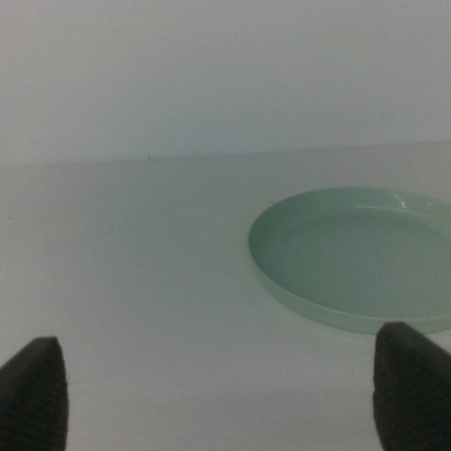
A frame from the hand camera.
**The mint green bowl near (373, 256) — left of the gripper or not?**
No

**Distance of the mint green bowl near (373, 256) from the lens, in inches?**
17.2 inches

